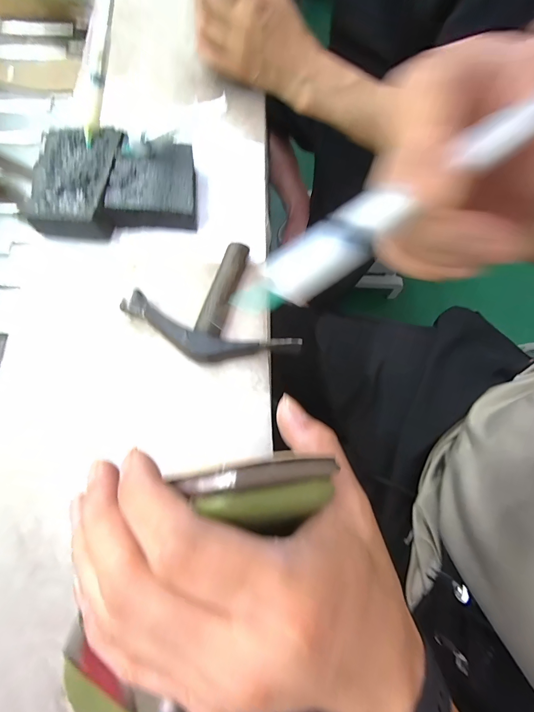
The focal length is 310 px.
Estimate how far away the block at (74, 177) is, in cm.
33.9
